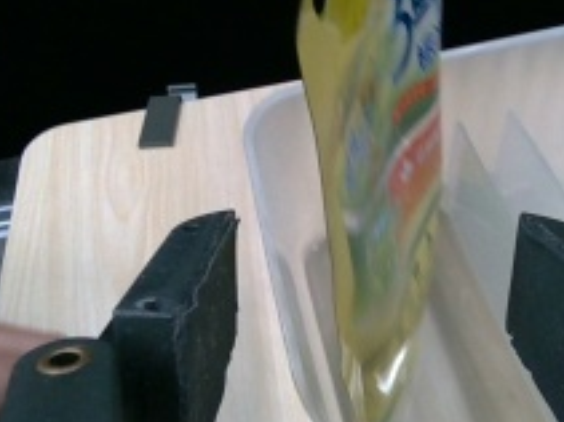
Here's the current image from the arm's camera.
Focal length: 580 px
Along the camera's viewing axis, pixel (140,244) is 31.7 cm out.
Of the pair pixel (126,153) and pixel (525,404), the one farther out is pixel (126,153).
Judging by eye, pixel (463,20) is 94.9 cm from the camera.
The distance between the lens and pixel (455,377) is 24.8 cm.
Along the camera's viewing axis, pixel (204,148) is 35.7 cm out.
